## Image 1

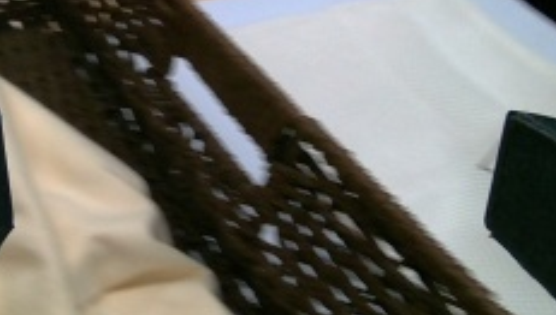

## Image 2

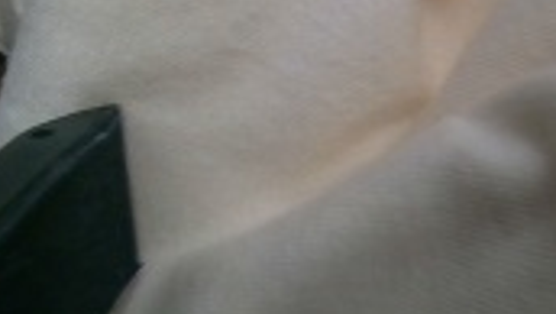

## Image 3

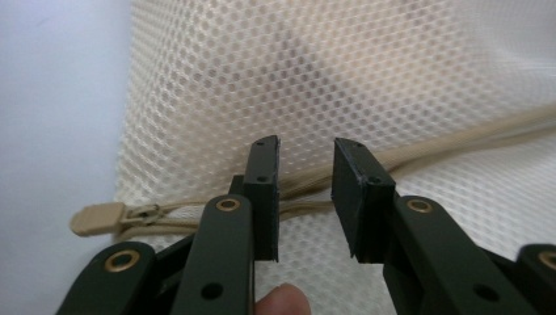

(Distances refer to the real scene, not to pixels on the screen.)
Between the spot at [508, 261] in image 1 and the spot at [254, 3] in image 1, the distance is 26.9 cm.
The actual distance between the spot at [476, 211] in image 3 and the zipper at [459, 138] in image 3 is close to 4.0 cm.
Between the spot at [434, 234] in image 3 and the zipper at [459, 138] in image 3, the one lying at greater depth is the zipper at [459, 138] in image 3.
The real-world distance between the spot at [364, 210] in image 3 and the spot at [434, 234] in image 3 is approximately 2.0 cm.
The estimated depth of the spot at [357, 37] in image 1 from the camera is 45.8 cm.
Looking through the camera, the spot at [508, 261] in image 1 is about 34.6 cm away.
